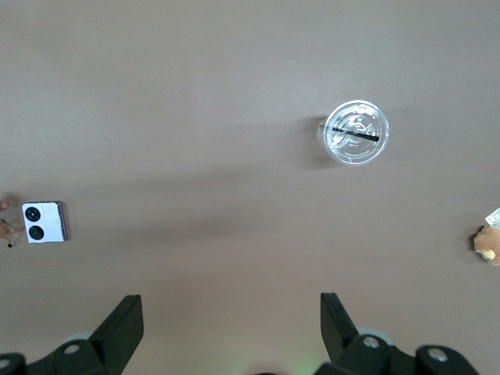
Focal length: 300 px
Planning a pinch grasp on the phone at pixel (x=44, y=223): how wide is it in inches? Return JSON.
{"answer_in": 3.2}

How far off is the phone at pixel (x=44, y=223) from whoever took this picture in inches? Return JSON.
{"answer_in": 24.3}

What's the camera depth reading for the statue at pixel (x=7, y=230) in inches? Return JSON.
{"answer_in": 24.5}

